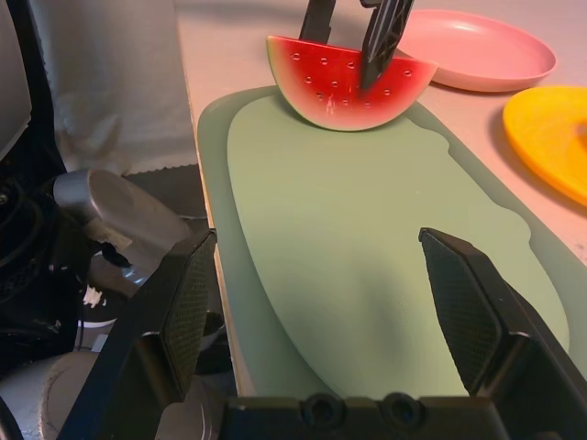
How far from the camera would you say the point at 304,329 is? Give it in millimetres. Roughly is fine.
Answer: Roughly 189 mm from the viewpoint.
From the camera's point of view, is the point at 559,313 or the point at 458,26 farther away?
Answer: The point at 458,26 is the more distant one.
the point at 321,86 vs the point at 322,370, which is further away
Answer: It would be the point at 321,86.
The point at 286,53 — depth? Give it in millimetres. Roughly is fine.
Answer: Somewhere near 299 mm.
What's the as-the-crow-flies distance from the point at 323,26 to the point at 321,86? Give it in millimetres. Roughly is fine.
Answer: About 67 mm, straight-line.
